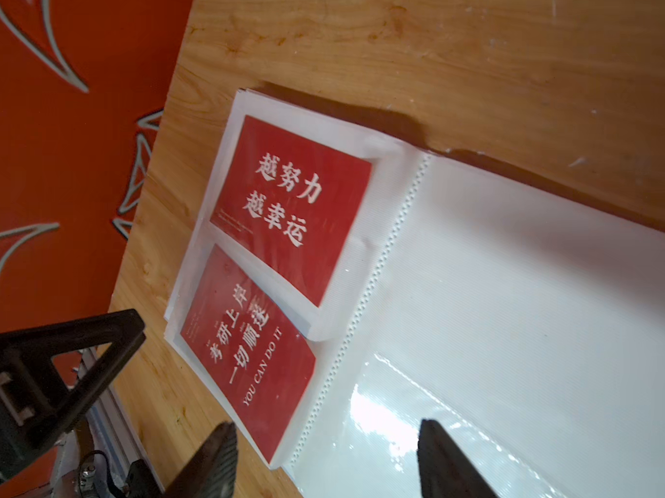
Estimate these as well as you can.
Q: camera to the spot at pixel (45, 273) longer than camera to the spot at pixel (407, 455)?
A: yes
Q: camera to the spot at pixel (72, 109) longer than camera to the spot at pixel (481, 319)?
A: yes
Q: camera to the spot at pixel (617, 398) longer than camera to the spot at pixel (493, 169)?
A: no
Q: Can you measure the spot at pixel (617, 398) to the spot at pixel (407, 455)? [inches]
A: 4.3
Q: what depth is the spot at pixel (85, 121) at
[inches]
A: 15.5
Q: distance the spot at pixel (85, 121) and the spot at pixel (45, 273)
[inches]
A: 7.5
